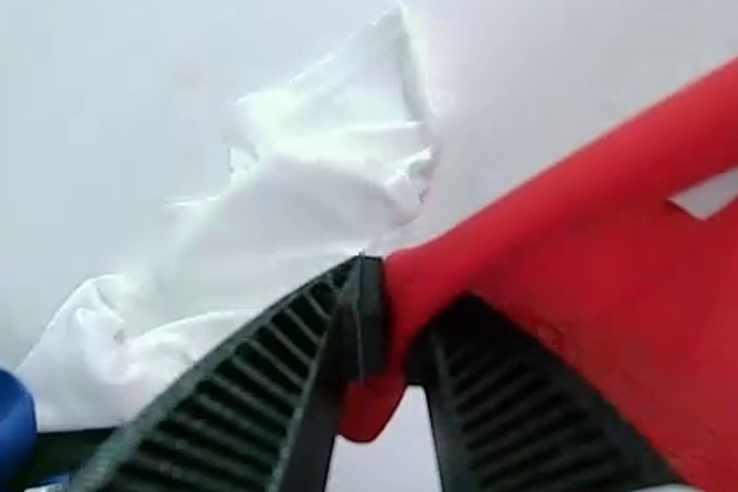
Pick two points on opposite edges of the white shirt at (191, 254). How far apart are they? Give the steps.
True size ≈ 20.3 cm
Edge pixels: (18, 374), (423, 94)
Size in the image = √((423 - 18)² + (374 - 94)²) = 492 px
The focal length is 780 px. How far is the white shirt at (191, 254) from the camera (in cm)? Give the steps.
Distance = focal length · true size / size in the image = 780 · 20.3 / 492 = 32.2 cm
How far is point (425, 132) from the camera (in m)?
0.332
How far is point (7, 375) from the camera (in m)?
0.316
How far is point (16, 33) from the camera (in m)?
0.449
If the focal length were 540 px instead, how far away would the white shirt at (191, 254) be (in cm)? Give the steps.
Distance = focal length · true size / size in the image = 540 · 20.3 / 492 = 22.3 cm
